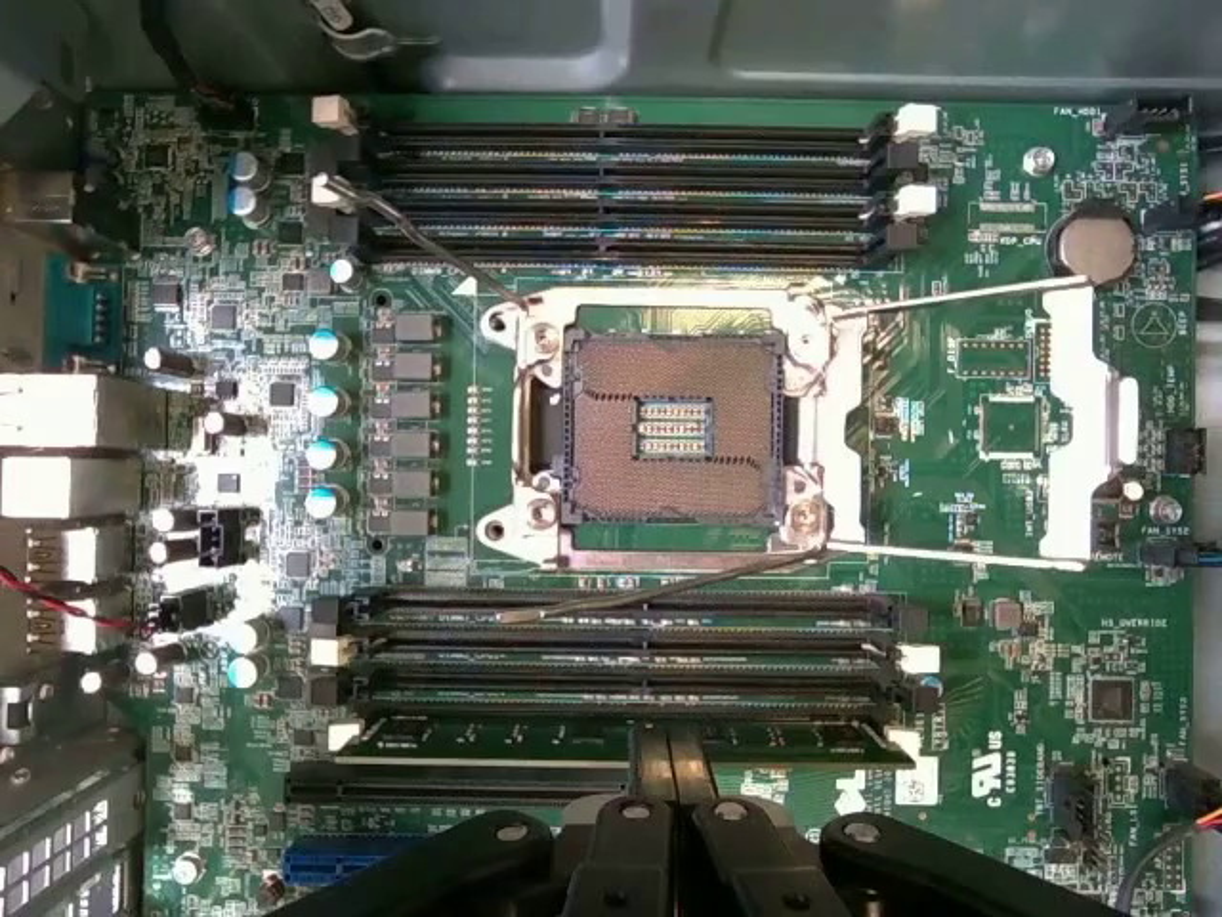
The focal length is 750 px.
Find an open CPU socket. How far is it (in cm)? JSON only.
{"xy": [669, 423], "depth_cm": 20.3}
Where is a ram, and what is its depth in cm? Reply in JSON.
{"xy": [514, 734], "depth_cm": 19.1}
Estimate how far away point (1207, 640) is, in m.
0.201
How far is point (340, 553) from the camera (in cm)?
20.5
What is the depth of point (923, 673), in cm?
19.1
